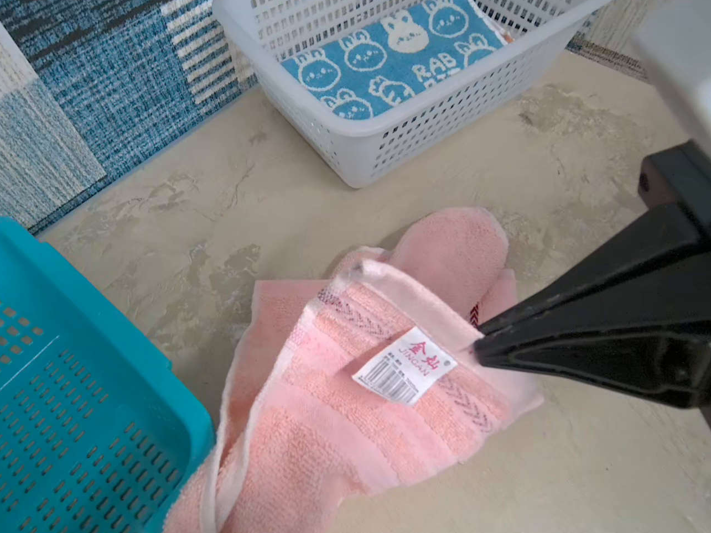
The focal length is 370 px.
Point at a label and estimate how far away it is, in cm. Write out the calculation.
Position in the image: (404, 366)
Endpoints: (377, 394), (434, 343)
Apparent span = sqrt((434 - 377)^2 + (394 - 343)^2) = 76 px
Physical span: about 3.5 cm
Depth = focal length * physical span / apparent span = 370 * 3.5 / 76 = 17.0 cm
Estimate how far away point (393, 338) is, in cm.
16.8
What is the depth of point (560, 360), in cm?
15.6
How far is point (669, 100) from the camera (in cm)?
8.8
